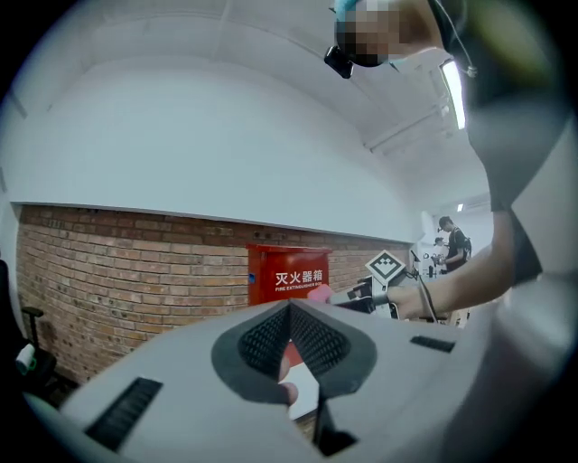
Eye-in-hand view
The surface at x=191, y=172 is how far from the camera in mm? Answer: 597 mm.
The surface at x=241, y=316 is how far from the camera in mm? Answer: 83 mm.
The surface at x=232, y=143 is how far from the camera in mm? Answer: 728 mm.
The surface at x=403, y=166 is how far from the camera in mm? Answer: 2342 mm.
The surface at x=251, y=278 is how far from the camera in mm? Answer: 534 mm.
